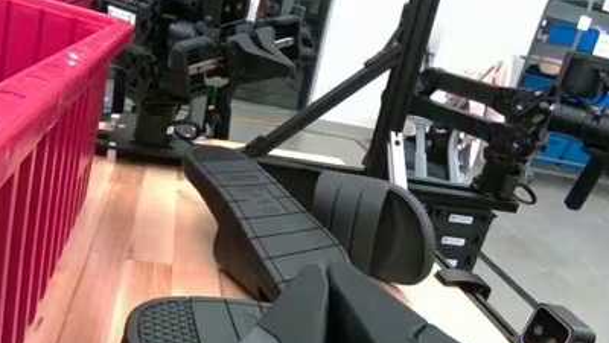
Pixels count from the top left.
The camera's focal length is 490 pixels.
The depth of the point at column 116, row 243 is 49.1 centimeters.
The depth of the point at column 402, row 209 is 51.8 centimeters.
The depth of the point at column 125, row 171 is 68.5 centimeters.
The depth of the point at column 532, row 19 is 481.9 centimeters.
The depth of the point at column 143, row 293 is 41.8 centimeters.
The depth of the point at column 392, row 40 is 76.4 centimeters.
